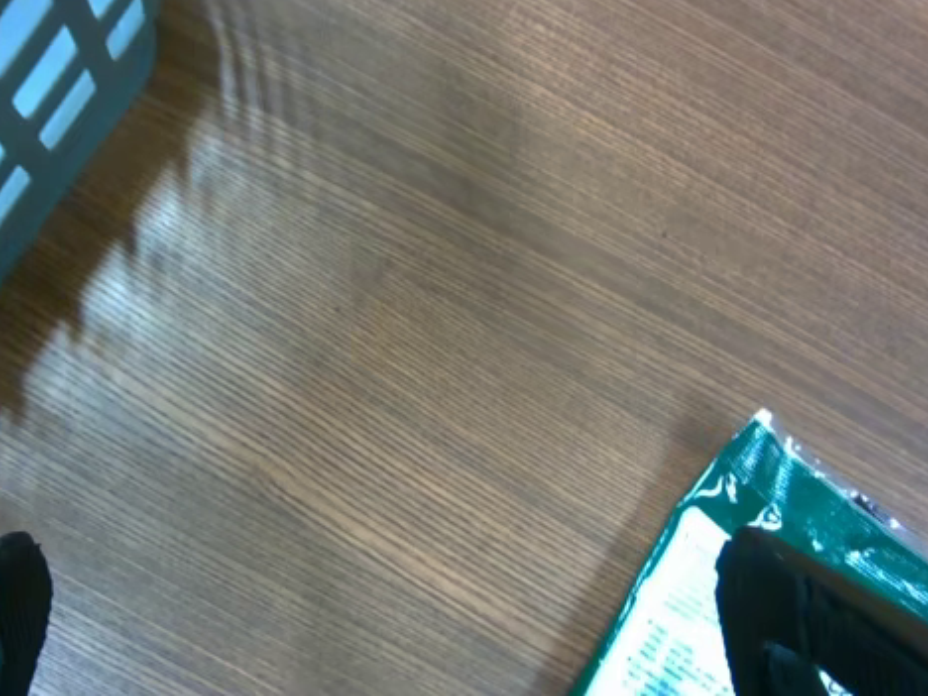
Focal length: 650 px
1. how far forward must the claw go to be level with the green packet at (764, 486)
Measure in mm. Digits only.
128
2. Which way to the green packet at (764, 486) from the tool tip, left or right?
right
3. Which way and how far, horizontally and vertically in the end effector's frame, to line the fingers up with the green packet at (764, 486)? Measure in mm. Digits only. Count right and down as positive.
148, 88
